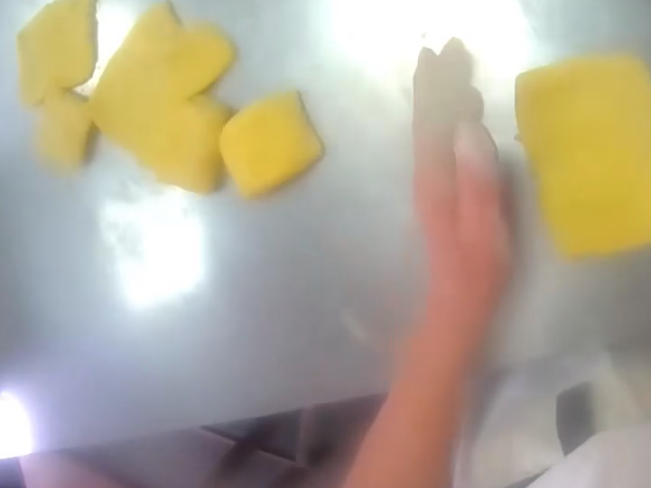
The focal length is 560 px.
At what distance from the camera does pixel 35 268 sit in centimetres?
58.1

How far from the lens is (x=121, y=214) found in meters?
0.50

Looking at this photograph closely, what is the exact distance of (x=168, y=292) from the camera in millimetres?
527

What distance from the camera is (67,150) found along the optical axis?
505mm

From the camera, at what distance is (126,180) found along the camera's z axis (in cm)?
49.0

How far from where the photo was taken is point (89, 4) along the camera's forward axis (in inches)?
18.83

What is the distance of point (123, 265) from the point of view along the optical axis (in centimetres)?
52.8

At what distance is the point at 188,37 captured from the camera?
1.468 ft

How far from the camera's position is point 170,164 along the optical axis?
47.1 centimetres
